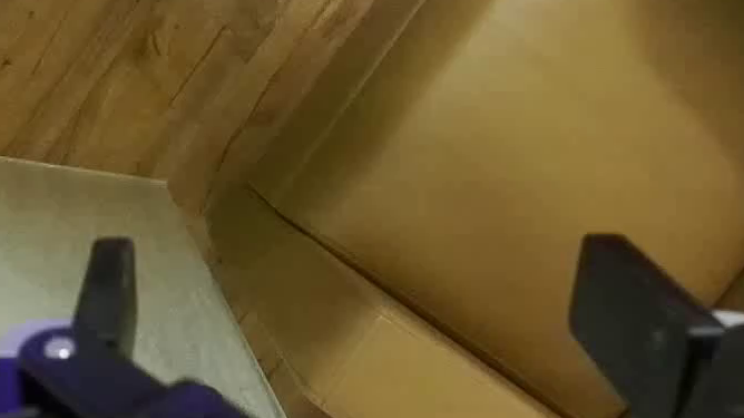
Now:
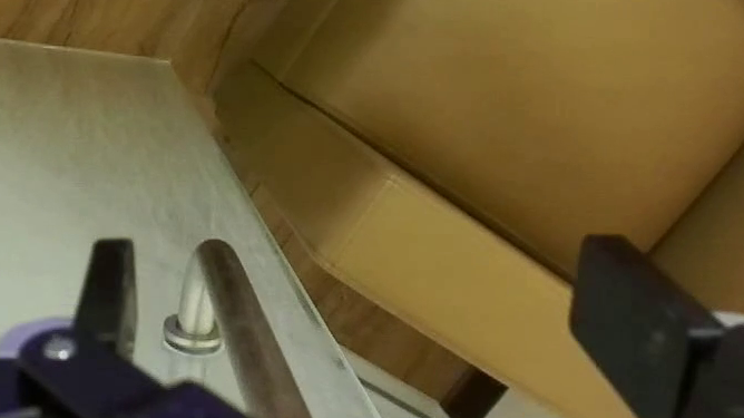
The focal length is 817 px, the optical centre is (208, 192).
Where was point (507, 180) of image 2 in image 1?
[500, 312]
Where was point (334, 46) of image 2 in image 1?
[327, 175]
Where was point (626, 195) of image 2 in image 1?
hidden
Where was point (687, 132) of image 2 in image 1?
[677, 269]
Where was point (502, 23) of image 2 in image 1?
[492, 159]
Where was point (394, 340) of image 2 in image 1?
out of view
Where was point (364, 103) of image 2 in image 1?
[357, 232]
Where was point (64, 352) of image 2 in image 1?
on the gripper
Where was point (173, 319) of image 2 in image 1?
out of view
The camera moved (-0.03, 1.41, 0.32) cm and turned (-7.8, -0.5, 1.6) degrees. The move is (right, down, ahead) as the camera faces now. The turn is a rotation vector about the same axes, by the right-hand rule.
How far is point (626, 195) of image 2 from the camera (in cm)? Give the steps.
Same point in image 1: hidden, so can't triangulate
Depth ≈ 95.5 cm
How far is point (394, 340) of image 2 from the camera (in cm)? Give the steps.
Same point in image 1: out of view, so can't triangulate
Depth ≈ 152.6 cm
